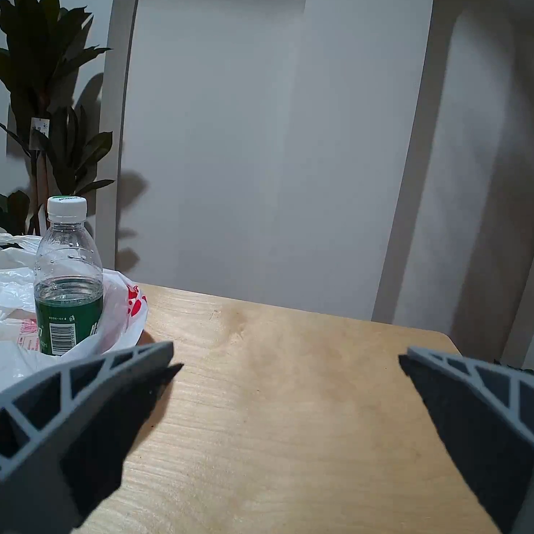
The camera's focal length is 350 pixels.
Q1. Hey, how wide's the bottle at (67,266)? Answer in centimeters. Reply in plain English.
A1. 5.8 centimeters, roughly.

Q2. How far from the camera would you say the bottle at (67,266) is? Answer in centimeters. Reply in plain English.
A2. Maybe 29.0 centimeters.

